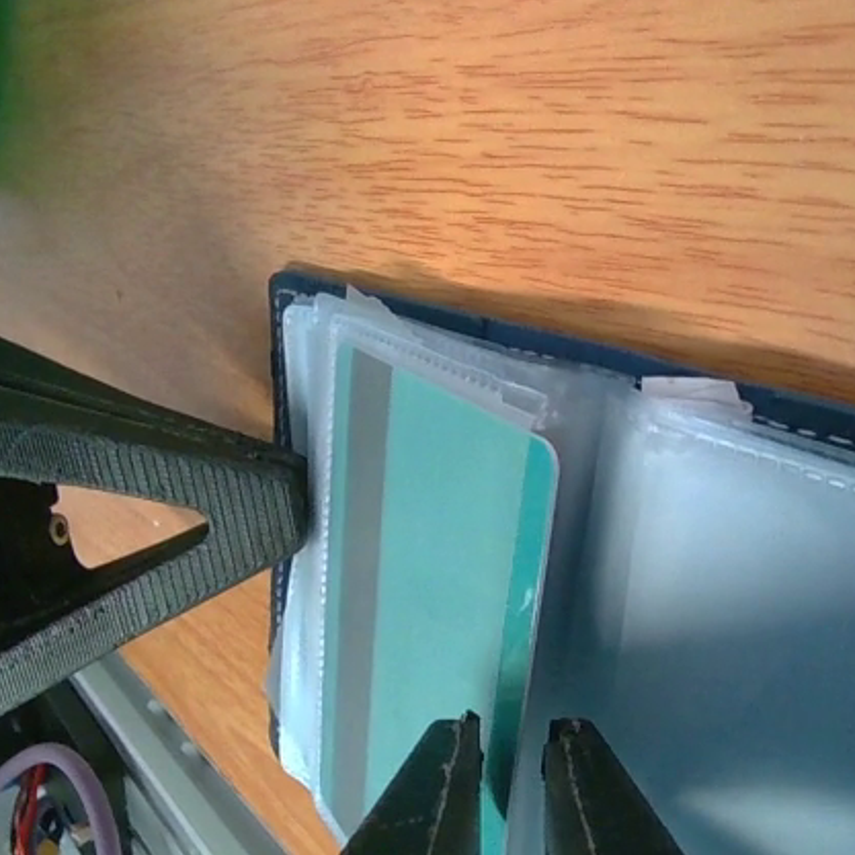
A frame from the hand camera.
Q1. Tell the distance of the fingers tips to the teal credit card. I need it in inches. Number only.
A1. 1.5

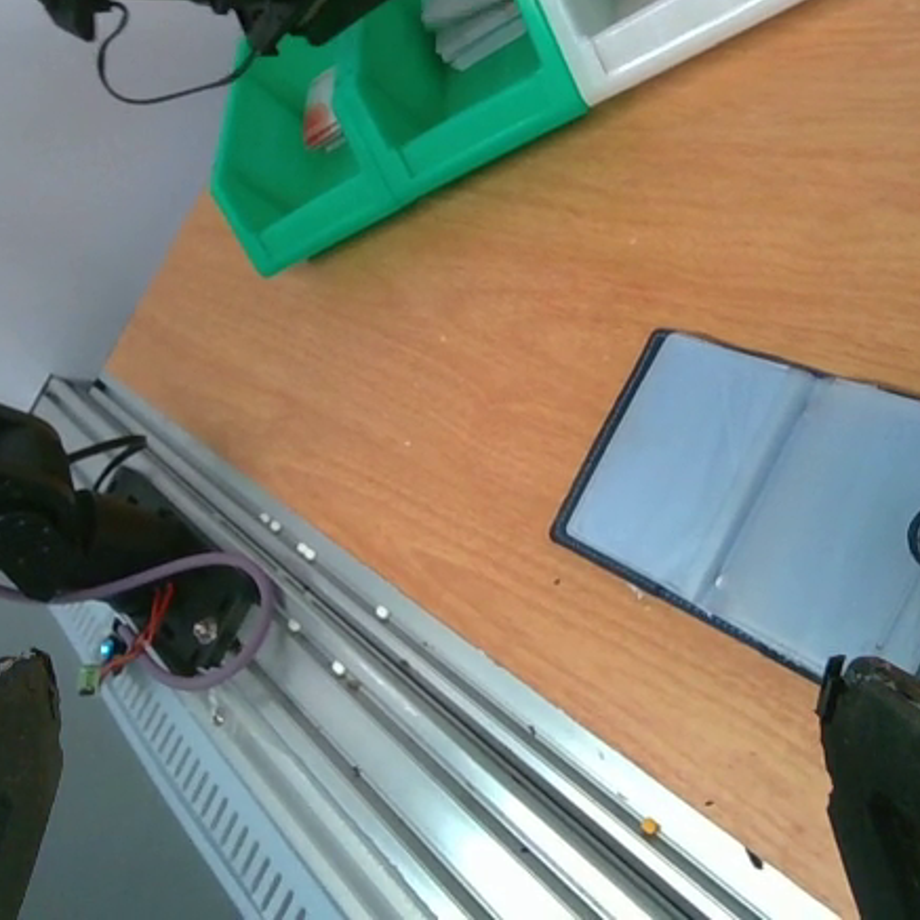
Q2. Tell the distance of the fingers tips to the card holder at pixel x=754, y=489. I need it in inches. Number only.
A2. 9.3

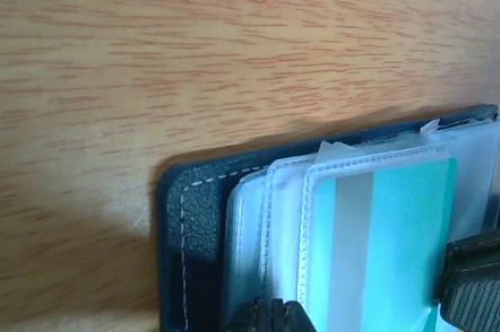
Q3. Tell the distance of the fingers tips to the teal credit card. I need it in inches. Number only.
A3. 1.5

